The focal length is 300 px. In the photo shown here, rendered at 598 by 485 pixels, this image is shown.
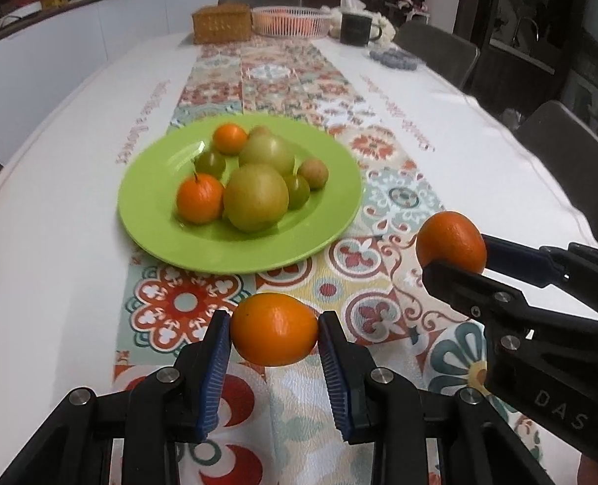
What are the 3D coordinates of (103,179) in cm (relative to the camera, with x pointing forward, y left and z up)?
(27.3, 21.0, 6.9)

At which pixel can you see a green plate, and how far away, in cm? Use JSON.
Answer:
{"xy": [160, 232], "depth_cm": 21.1}

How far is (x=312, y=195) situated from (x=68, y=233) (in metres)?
0.231

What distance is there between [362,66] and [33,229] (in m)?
0.661

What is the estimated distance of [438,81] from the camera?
584 mm

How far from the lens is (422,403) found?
70 millimetres

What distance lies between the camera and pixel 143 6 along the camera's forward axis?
3.887 feet

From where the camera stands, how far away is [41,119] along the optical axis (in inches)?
32.58

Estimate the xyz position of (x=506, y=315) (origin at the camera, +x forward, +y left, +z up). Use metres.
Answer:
(0.086, -0.074, -0.025)

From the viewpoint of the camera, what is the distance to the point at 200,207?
21.3 centimetres

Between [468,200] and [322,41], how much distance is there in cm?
68.3

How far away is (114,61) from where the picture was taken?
1.994 ft

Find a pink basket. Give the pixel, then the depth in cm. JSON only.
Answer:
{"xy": [289, 20], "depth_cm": 67.9}

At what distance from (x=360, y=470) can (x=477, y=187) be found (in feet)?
1.041

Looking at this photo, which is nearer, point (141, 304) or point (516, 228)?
point (141, 304)

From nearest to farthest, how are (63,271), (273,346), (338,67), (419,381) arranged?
(273,346) < (419,381) < (63,271) < (338,67)

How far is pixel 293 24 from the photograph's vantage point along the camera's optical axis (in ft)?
2.258

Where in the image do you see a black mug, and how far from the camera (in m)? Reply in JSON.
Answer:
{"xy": [356, 29], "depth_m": 0.668}

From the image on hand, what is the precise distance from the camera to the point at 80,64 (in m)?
1.050

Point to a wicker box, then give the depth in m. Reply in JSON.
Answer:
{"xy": [221, 23], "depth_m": 0.624}

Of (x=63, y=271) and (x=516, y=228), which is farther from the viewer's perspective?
(x=516, y=228)
